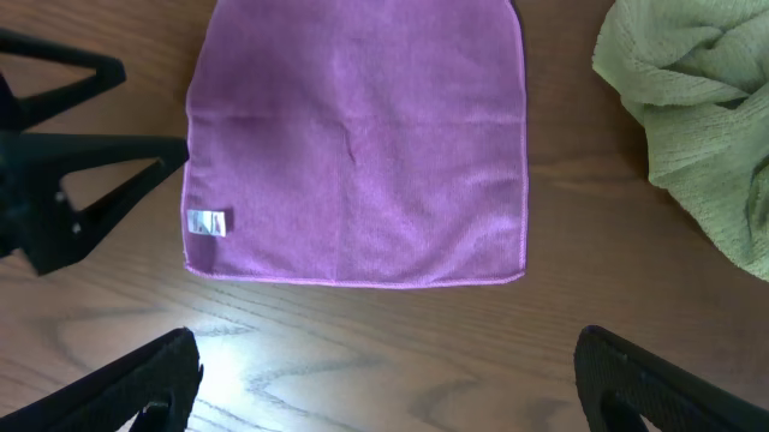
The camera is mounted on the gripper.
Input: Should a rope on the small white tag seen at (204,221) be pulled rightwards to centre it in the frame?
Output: yes
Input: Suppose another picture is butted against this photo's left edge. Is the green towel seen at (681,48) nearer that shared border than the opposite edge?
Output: no
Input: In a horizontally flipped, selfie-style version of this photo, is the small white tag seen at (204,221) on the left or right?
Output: right
